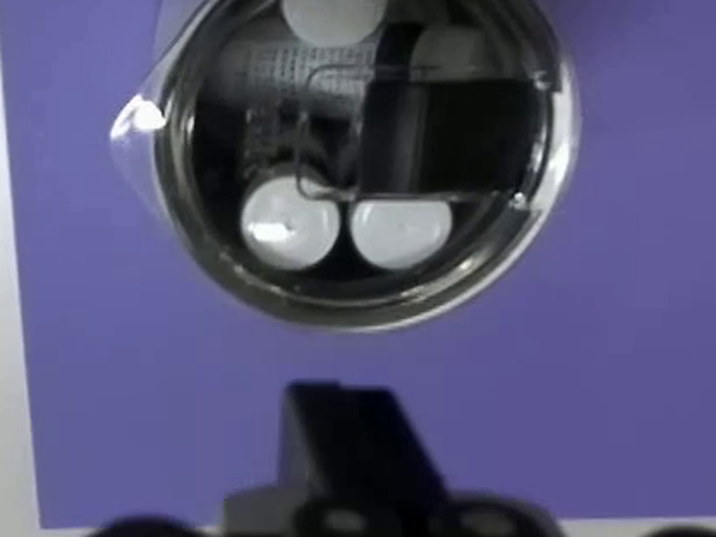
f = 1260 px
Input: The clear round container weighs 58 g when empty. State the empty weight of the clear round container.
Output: The clear round container weighs 58 g when empty.
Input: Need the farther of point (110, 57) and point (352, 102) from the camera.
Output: point (110, 57)
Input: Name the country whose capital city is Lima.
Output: Lima is the capital of Peru.
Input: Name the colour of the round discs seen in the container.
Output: White
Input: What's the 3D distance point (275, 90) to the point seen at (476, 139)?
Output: around 4.3 cm
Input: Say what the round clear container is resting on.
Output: A flat purple surface
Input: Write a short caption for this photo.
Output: Glass container with white discs inside
